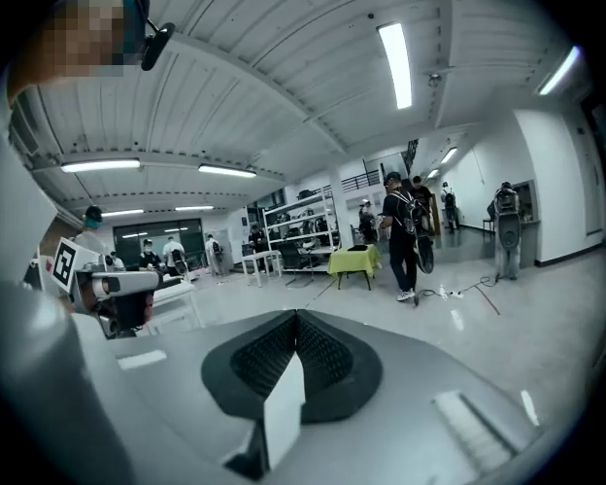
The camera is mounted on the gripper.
A string stretched from the point at (357, 155) to the yellow-green table at (355, 257) would measure 2.69 metres.
The estimated depth of the point at (252, 146) from the camera is 2.70 metres.
The point at (319, 290) and the point at (201, 192) sit about 4.76 metres from each other.
